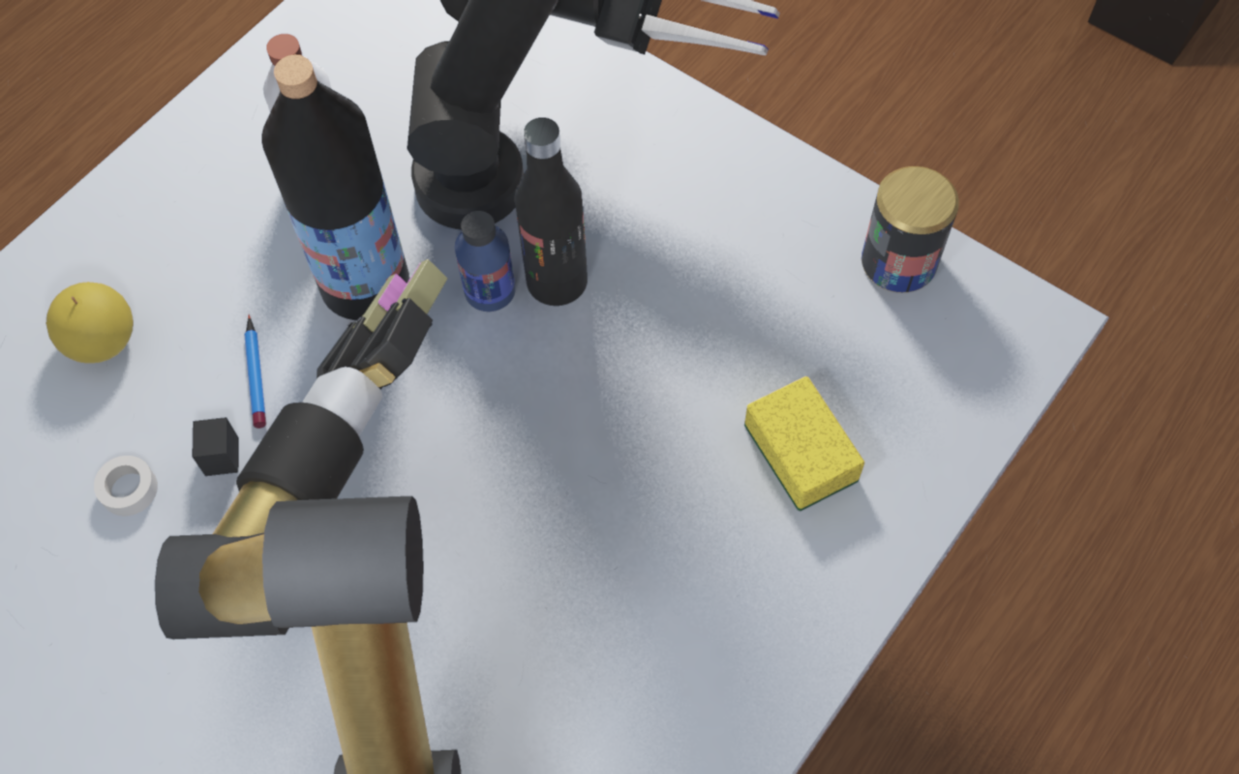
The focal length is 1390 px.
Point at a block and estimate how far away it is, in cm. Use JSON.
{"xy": [215, 446], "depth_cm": 122.4}
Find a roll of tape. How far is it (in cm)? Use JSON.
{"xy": [117, 472], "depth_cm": 124.9}
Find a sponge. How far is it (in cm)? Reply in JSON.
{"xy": [803, 443], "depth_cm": 121.9}
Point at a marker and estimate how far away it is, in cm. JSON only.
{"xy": [255, 375], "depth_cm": 129.0}
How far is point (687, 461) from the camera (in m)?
1.257
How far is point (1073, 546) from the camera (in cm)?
190.2
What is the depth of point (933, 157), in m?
2.208
